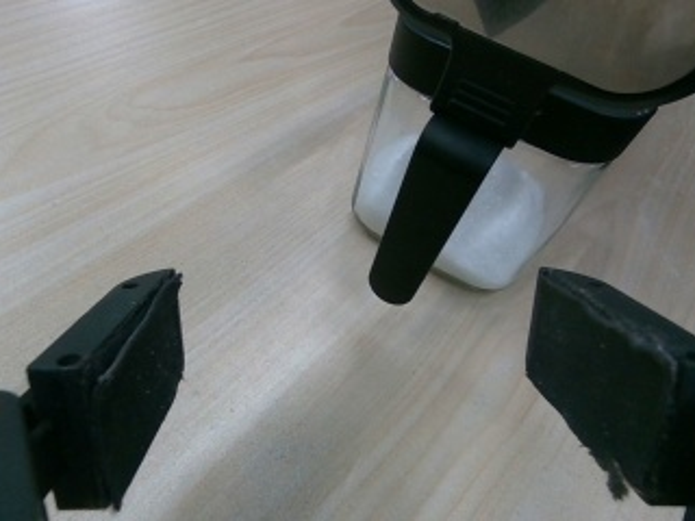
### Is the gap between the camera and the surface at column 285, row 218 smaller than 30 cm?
yes

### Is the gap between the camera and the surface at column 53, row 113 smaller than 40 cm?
yes

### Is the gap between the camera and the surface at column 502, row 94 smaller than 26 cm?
yes

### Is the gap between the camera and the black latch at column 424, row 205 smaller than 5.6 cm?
no

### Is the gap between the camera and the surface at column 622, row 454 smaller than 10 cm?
yes

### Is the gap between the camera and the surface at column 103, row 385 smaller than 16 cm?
yes

